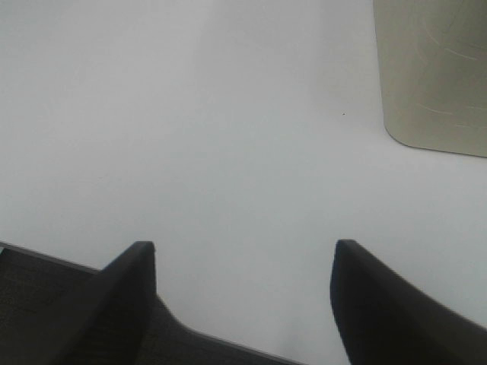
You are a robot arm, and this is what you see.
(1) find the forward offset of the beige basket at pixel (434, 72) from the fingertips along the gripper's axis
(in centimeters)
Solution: Approximately 24.9 cm.
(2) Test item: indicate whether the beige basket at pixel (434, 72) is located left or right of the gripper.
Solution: Right.
